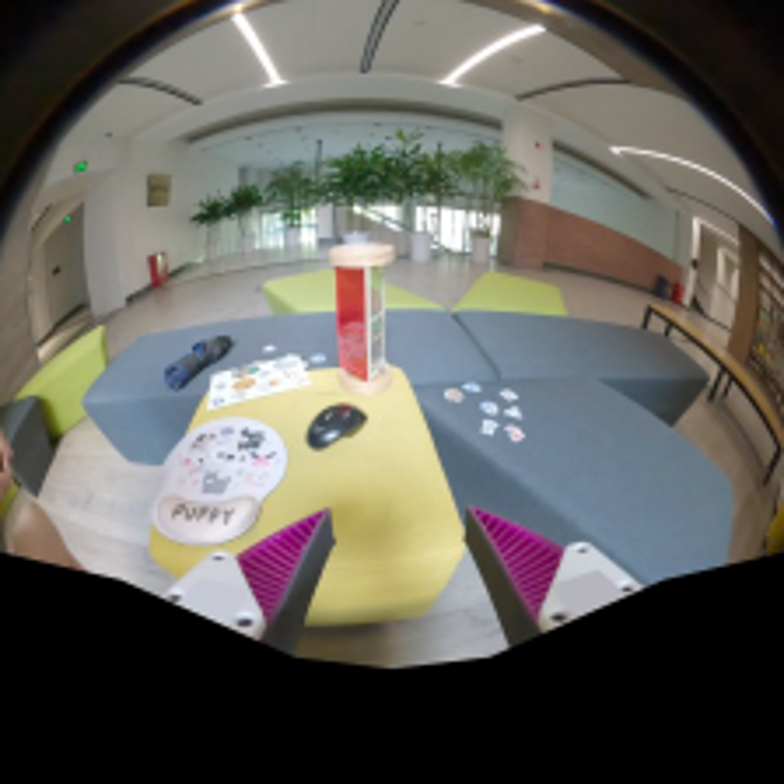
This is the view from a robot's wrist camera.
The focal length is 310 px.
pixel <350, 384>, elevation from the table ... 20 mm
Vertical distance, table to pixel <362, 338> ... 112 mm
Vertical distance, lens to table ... 319 mm
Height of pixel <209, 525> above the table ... 19 mm
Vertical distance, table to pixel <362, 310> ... 160 mm
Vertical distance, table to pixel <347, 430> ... 18 mm
